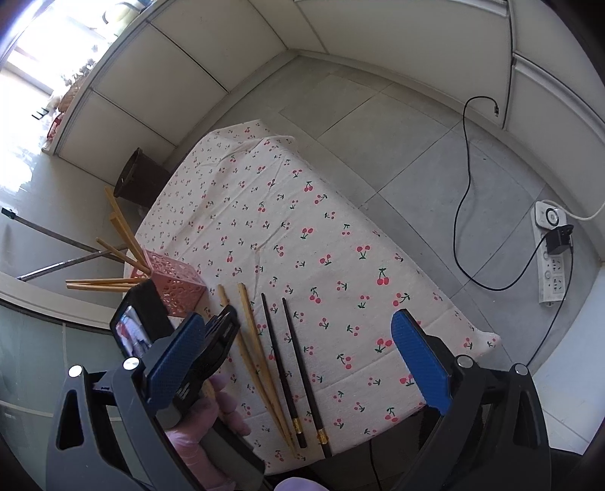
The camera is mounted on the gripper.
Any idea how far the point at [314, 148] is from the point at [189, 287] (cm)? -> Roughly 56.5 cm.
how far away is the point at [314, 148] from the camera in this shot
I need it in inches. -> Roughly 26.9 in.
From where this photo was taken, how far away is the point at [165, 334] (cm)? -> Roughly 16.1 cm.
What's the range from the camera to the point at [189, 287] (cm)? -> Roughly 32.0 cm.
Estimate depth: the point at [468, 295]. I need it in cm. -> Roughly 37.1 cm.
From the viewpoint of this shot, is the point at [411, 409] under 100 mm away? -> No.
